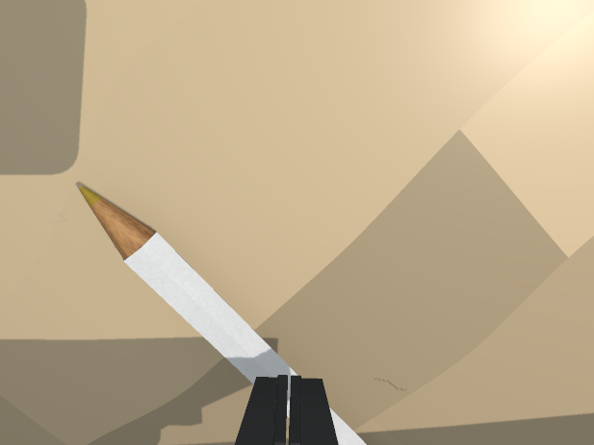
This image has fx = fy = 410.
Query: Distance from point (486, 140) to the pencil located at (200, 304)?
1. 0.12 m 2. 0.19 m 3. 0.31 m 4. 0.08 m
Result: 4
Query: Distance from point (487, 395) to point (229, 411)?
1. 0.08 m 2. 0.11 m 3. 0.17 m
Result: 1
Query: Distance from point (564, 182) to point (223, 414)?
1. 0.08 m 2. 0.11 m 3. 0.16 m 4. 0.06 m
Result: 2
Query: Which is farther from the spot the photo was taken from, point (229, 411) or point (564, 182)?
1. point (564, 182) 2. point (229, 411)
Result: 2
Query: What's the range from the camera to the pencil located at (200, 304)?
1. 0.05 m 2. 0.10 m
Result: 2
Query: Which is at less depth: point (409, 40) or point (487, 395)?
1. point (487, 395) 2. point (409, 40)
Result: 2
